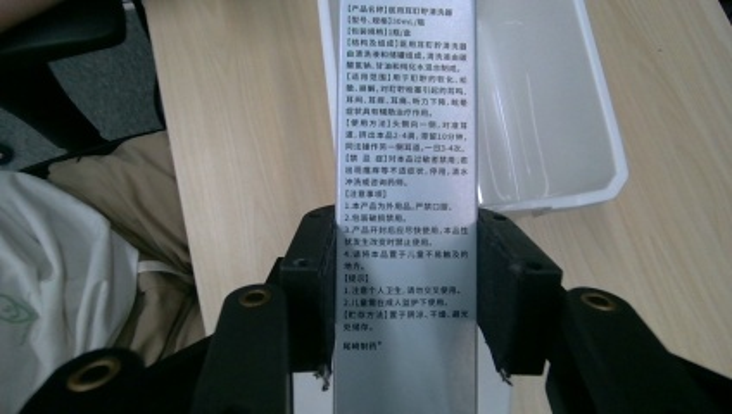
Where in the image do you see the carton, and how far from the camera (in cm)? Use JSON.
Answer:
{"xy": [403, 130], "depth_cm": 9.1}

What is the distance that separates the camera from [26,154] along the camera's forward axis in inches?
41.37

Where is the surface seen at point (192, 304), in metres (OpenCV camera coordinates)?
(-0.202, 0.114, 0.436)

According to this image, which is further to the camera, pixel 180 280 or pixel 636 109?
pixel 180 280

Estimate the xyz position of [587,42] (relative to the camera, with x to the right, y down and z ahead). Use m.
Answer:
(0.146, -0.108, 0.245)

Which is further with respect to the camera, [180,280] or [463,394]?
[180,280]

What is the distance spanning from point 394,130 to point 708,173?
0.435m

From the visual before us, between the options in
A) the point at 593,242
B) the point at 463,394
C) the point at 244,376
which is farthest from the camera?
the point at 593,242

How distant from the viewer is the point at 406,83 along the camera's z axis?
92 millimetres

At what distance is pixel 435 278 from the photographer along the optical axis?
89 millimetres

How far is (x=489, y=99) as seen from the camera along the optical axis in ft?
1.243

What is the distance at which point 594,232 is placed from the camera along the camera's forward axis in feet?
1.171

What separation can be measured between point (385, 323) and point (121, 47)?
135.2 cm

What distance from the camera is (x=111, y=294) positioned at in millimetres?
379

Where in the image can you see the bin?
(586,130)

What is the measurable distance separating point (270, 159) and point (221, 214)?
69 mm

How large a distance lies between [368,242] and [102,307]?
0.391 metres

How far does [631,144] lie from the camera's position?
374mm

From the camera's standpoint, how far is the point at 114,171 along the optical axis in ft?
1.423
